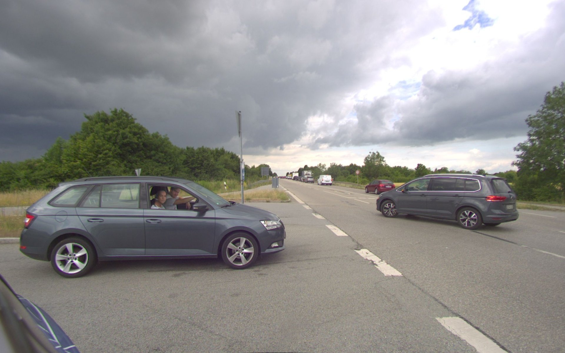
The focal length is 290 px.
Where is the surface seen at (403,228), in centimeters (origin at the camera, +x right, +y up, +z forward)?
(371, -152, 867)

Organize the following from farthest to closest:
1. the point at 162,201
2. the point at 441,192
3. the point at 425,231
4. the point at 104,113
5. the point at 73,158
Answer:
the point at 104,113 > the point at 73,158 > the point at 441,192 > the point at 425,231 > the point at 162,201

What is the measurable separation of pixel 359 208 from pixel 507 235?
22.4 ft

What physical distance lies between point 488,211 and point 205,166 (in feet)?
127

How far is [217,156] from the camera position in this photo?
58.0m

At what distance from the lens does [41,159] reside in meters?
32.9

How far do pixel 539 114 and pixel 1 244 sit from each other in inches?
1262

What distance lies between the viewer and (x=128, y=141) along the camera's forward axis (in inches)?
1324

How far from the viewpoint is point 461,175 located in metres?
9.29

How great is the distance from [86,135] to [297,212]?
32.6 meters

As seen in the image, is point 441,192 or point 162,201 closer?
point 162,201

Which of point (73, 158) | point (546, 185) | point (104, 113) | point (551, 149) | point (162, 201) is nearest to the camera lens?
point (162, 201)

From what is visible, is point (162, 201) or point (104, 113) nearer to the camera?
point (162, 201)

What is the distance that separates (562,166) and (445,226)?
17.8m

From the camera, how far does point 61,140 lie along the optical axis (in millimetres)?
30514

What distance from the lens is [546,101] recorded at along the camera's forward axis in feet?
73.4

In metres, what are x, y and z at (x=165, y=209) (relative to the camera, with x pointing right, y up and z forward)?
(-1.78, -0.53, 4.63)

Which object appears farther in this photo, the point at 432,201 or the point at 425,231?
the point at 432,201

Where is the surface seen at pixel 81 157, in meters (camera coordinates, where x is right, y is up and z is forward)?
(-20.12, 1.82, 30.02)

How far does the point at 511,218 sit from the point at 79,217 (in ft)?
33.2

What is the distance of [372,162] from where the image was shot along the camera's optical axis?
54209mm

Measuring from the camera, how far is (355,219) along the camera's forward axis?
10.6 metres

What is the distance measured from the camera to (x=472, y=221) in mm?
8697
